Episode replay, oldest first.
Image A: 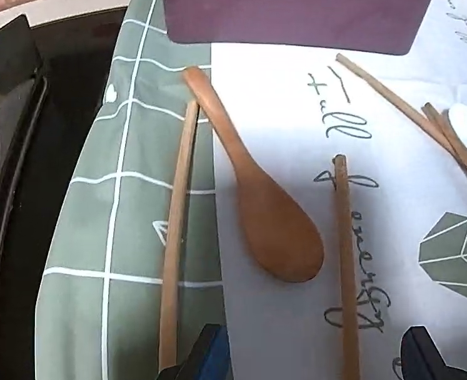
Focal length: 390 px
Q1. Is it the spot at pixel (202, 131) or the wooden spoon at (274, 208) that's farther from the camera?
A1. the spot at pixel (202, 131)

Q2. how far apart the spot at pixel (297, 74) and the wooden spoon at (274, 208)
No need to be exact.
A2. 10 cm

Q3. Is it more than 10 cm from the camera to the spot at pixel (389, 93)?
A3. yes

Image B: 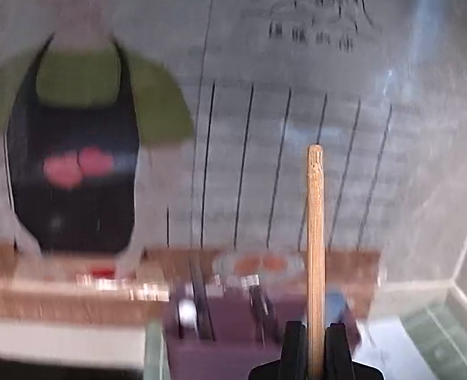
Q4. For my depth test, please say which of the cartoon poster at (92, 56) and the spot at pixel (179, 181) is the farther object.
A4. the spot at pixel (179, 181)

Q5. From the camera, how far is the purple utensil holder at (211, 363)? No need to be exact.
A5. 33 cm

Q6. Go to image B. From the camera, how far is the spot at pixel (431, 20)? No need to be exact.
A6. 37 cm

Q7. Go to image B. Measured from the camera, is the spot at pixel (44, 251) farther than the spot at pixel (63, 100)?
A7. yes

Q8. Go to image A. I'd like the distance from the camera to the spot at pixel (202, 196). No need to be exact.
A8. 18 cm

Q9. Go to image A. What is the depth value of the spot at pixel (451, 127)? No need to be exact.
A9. 20 cm

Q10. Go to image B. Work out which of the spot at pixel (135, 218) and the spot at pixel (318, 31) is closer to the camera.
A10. the spot at pixel (318, 31)

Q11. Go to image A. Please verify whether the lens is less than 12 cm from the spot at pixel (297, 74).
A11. no

